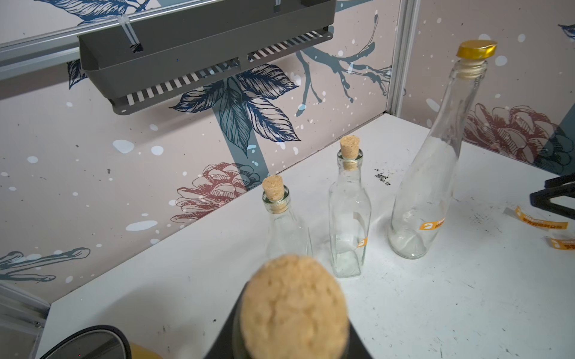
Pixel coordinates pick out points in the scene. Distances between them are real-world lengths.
* **distance between the spot at (x=113, y=295) and the spot at (x=403, y=68):** 1043 millimeters
* **the spot at (x=206, y=339) camera range:** 357 millimeters
* **est. distance the spot at (x=206, y=339) to the spot at (x=482, y=331):** 442 millimeters
